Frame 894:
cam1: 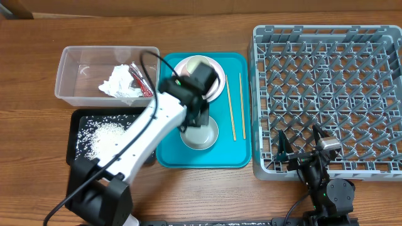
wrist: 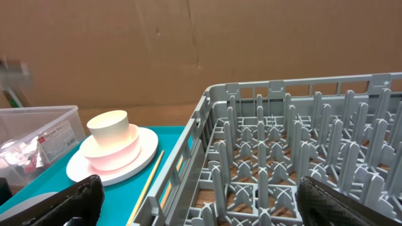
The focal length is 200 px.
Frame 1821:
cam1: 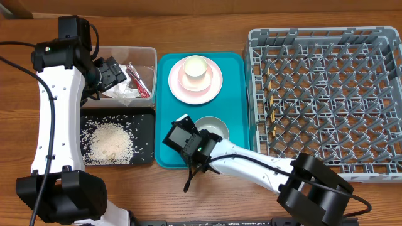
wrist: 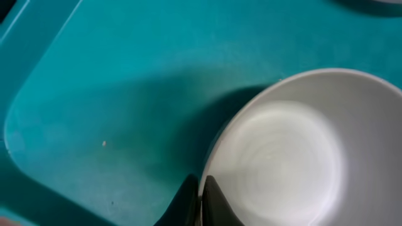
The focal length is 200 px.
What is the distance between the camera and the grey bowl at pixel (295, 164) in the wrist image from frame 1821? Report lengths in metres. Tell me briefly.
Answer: 0.126 m.
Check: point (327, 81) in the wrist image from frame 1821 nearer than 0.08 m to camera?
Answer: no
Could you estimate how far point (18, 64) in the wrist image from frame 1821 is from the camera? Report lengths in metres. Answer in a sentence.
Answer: It's 0.111 m away.
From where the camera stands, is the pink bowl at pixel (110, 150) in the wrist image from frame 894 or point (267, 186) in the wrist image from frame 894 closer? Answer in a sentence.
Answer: I'd say point (267, 186) in the wrist image from frame 894.
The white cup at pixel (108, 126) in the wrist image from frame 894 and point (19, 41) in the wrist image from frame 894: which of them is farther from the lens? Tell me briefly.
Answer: point (19, 41) in the wrist image from frame 894
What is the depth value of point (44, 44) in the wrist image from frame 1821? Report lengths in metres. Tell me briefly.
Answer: Around 0.116 m.
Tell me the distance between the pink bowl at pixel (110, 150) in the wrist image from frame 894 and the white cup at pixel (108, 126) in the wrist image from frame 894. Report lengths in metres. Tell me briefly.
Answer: About 0.052 m.
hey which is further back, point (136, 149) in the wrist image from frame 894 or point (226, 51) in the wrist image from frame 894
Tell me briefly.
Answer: Point (226, 51) in the wrist image from frame 894, by depth.
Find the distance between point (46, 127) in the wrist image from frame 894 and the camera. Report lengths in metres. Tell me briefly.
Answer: 0.417 m from the camera.
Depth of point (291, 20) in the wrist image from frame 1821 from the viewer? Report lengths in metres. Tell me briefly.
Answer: About 0.133 m.
